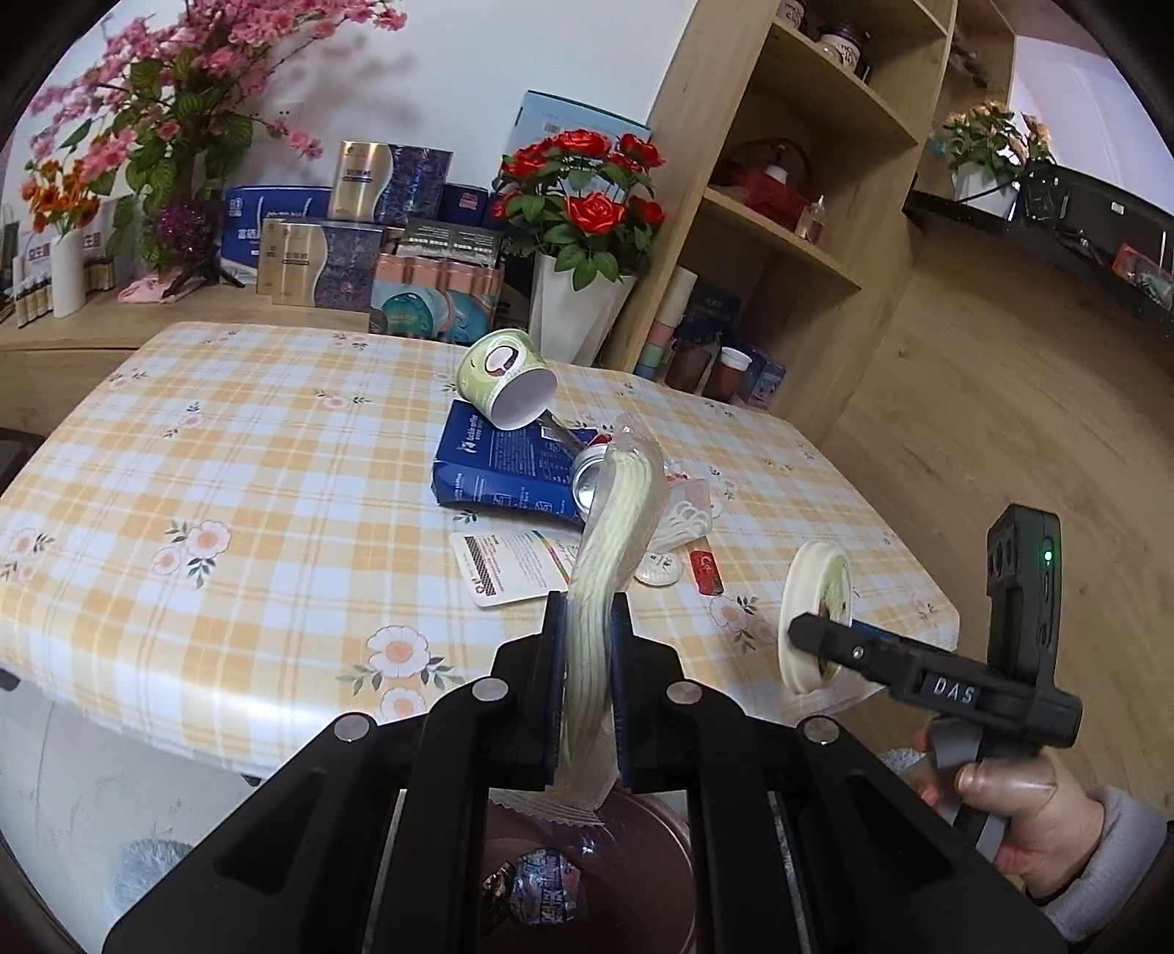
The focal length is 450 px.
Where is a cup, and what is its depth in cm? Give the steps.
Location: (503, 376)
Endpoints: (478, 408), (536, 350)
Apparent span = √((536 − 478)² + (408 − 350)²) = 82 px
Real span ≈ 7.3 cm
Distance = focal length × real span / apparent span = 450 × 7.3 / 82 = 40.1 cm
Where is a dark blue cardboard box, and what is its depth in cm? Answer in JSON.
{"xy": [519, 468], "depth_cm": 37.0}
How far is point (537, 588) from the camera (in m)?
0.321
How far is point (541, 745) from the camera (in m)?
0.067
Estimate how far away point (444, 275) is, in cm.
59.5
